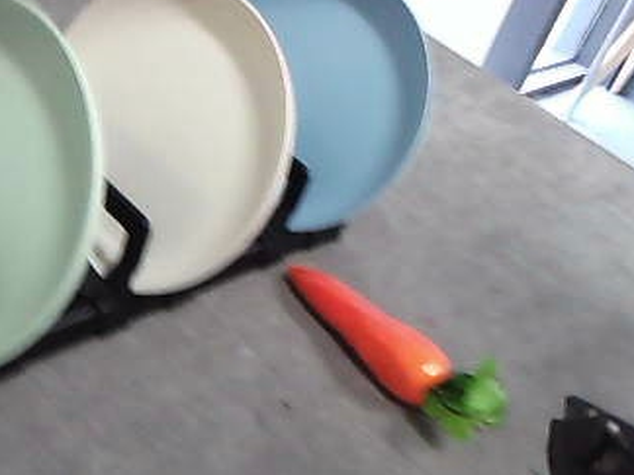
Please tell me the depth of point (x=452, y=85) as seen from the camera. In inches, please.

40 inches

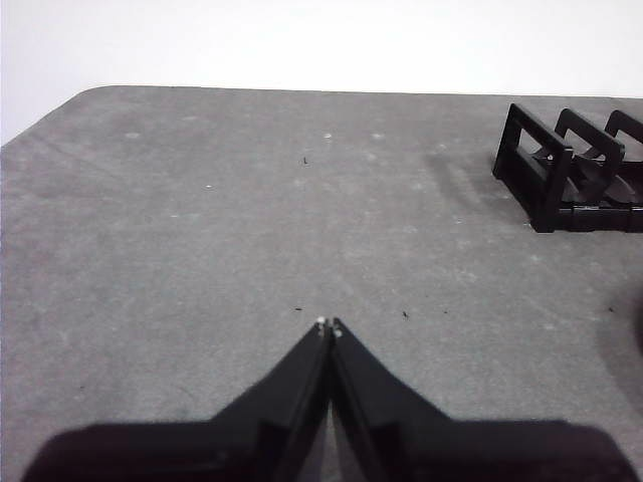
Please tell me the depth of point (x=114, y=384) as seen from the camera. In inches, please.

10 inches

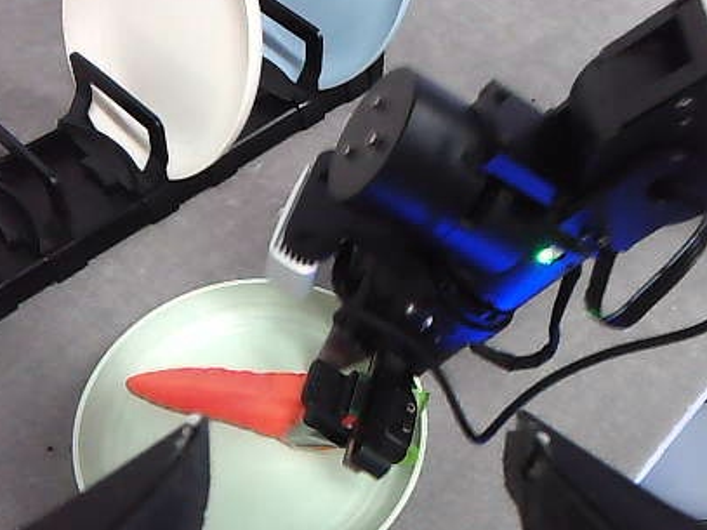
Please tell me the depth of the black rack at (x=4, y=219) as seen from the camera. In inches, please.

22 inches

